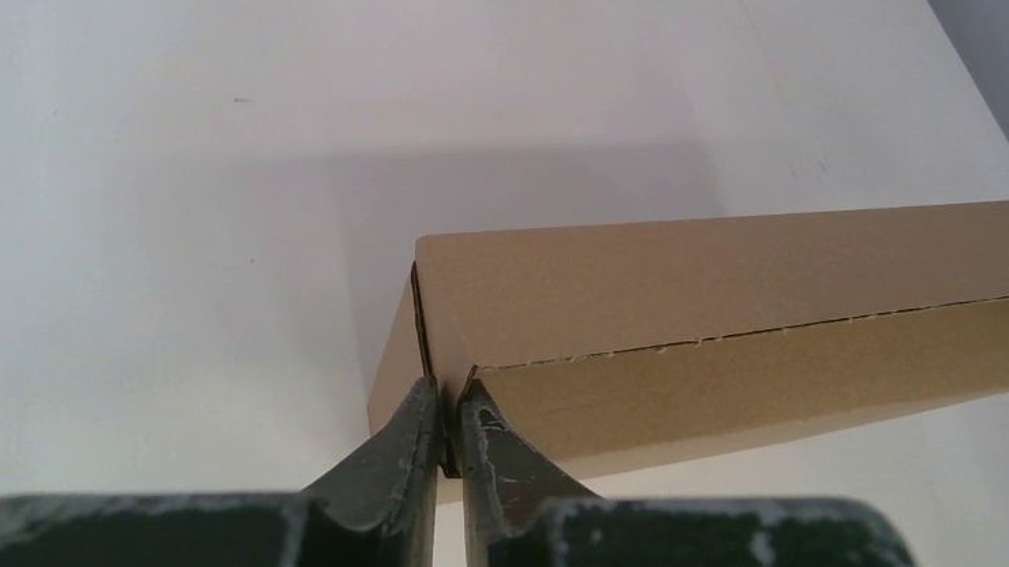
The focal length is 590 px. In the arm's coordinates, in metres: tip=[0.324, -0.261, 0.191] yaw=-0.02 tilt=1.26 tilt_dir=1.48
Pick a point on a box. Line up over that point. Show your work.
Box: at (526, 314)
Going straight down, the gripper lands at: (448, 392)
Gap right in the image ≈ 0.016 m
Gap up in the image ≈ 0.016 m
Image right, in the arm's axes = (cos(yaw), sin(yaw)) = (cos(-0.02), sin(-0.02)) = (1.000, -0.020)
Image up, in the arm's axes = (-sin(yaw), cos(yaw)) = (0.020, 1.000)
Move = gap right × image right + gap up × image up = 0.016 × (1.000, -0.020) + 0.016 × (0.020, 1.000) = (0.016, 0.016) m
New position = tip + move = (0.324, -0.261) + (0.016, 0.016) = (0.340, -0.245) m
Length of the move = √(0.016² + 0.016²) = 0.023 m
Lined up to begin with (within 0.02 m)? 0.023 ≥ 0.02, so no
